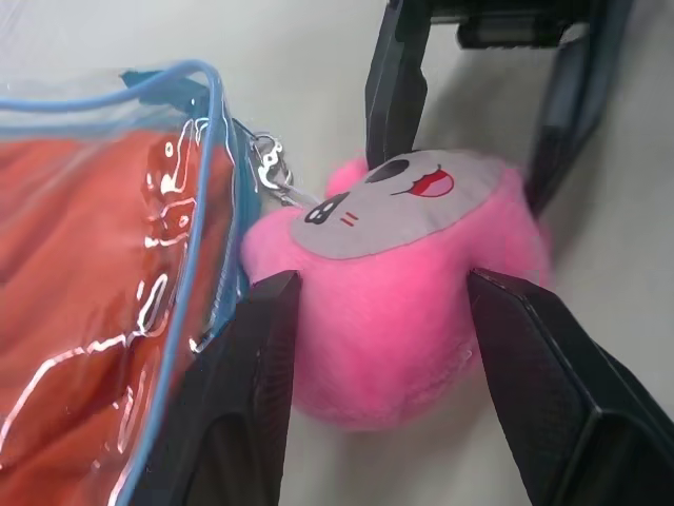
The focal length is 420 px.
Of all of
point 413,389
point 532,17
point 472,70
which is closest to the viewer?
point 413,389

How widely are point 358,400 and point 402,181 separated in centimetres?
5.9

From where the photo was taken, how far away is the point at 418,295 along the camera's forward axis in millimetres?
89

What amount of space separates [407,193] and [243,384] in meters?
0.068

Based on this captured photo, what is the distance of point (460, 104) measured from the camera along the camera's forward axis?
0.608ft

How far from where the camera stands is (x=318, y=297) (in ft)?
0.314

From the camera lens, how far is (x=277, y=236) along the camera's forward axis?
0.383 feet

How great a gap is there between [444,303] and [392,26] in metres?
0.102

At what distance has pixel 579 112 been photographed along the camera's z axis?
0.113 metres

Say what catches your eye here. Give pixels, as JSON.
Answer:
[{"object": "small metal clasp", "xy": [271, 160]}]

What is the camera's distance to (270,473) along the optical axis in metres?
0.068

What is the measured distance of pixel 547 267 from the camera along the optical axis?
0.115 meters

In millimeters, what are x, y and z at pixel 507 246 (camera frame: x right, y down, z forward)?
(43, -2, 105)

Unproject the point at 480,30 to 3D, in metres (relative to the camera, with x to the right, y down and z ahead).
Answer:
(0.052, -0.081, 0.148)

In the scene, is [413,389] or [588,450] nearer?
[588,450]

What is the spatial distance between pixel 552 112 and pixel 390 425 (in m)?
0.095

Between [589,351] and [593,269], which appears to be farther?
[593,269]

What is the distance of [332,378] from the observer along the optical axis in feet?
0.305
